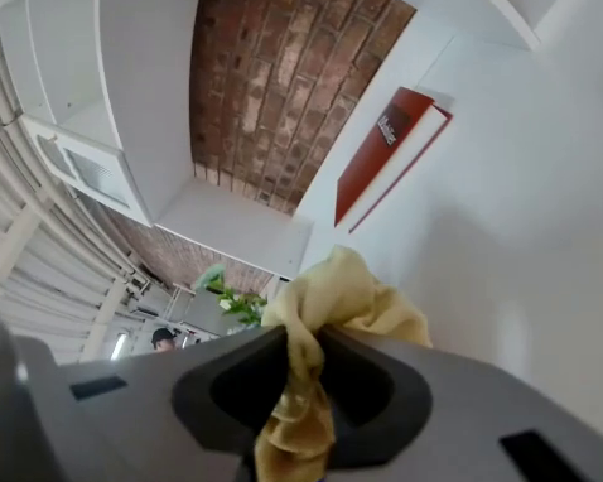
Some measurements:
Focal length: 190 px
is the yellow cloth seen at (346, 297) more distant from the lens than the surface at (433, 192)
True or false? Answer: False
